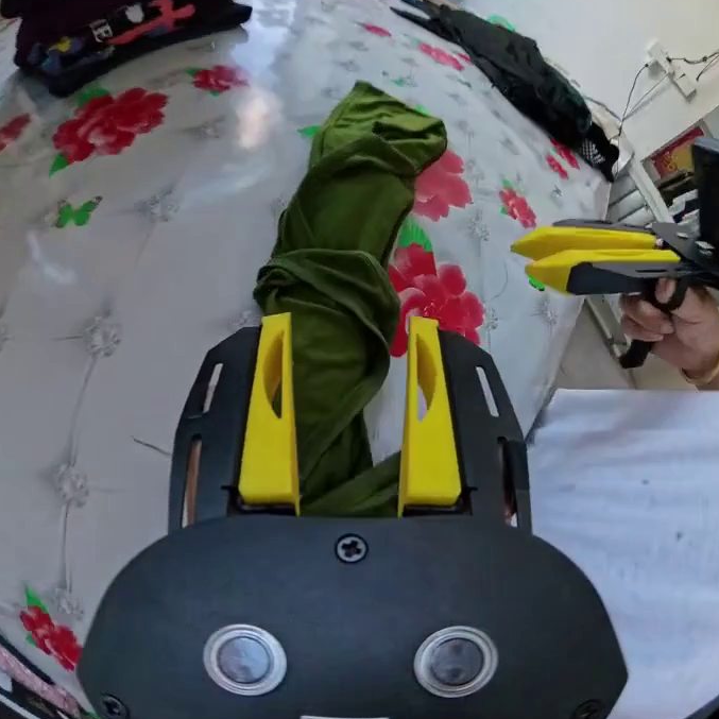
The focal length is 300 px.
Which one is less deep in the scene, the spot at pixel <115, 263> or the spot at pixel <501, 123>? spot at pixel <115, 263>
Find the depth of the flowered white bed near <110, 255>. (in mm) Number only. 204
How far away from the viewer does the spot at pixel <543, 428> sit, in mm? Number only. 324
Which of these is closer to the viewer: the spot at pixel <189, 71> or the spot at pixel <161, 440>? spot at pixel <161, 440>
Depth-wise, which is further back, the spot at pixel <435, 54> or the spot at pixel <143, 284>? spot at pixel <435, 54>
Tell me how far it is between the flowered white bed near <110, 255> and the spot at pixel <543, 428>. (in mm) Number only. 498
